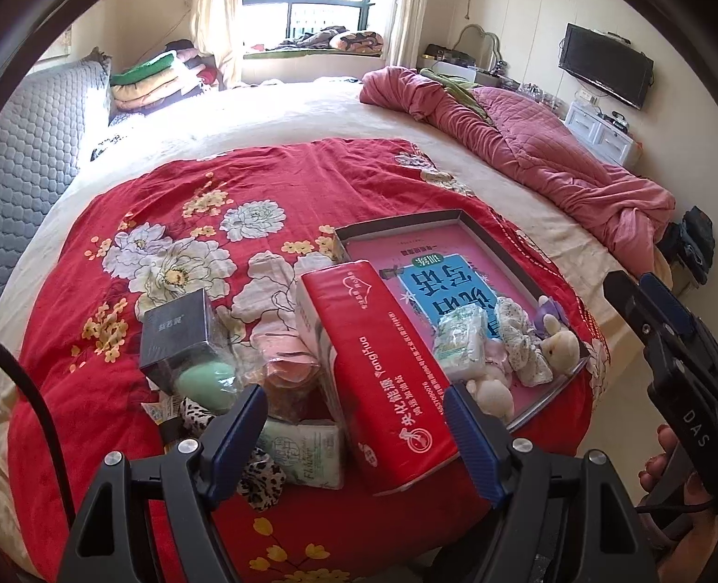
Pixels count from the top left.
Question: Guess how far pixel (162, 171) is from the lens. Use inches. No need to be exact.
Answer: Roughly 19in from the viewpoint.

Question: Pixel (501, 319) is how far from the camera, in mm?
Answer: About 276mm.

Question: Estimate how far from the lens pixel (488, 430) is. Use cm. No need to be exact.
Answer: Maybe 8cm.

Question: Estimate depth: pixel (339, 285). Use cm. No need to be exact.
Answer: I'd say 23cm.

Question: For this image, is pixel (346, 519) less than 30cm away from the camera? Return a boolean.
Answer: True

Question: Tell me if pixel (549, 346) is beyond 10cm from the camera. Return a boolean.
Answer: True

